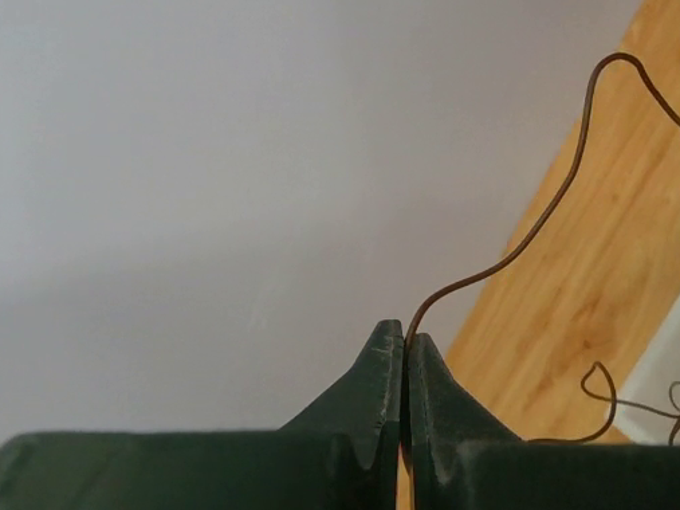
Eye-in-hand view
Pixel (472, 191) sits 58.4cm from the camera.
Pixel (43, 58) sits 41.0cm from the camera.
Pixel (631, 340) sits 47.0cm from the camera.
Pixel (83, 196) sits 45.0cm from the camera.
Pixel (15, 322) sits 46.4cm from the camera.
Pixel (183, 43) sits 43.7cm from the camera.
